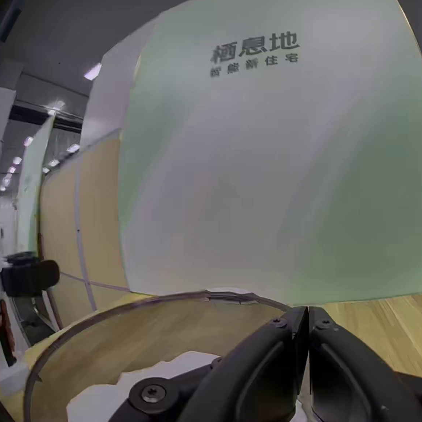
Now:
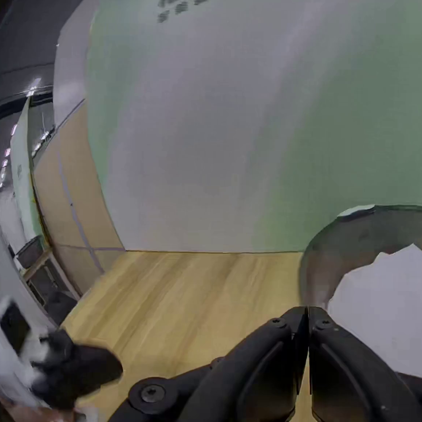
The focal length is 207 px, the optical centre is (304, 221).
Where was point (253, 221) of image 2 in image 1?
[283, 274]
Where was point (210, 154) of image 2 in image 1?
[249, 205]
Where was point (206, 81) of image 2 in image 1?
[255, 138]
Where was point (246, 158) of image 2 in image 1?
[284, 212]
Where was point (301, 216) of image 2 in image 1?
[331, 269]
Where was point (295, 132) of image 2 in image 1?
[331, 191]
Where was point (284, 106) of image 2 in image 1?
[323, 169]
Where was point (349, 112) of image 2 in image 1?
[376, 177]
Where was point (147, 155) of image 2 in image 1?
[181, 195]
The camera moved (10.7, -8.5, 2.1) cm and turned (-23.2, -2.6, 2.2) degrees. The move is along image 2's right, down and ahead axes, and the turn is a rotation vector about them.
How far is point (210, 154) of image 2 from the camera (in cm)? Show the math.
In image 1: (249, 205)
Lens distortion: too large to triangulate
Depth ≈ 47.0 cm
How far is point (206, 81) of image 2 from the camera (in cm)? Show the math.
In image 1: (255, 138)
Lens distortion: too large to triangulate
Depth ≈ 38.7 cm
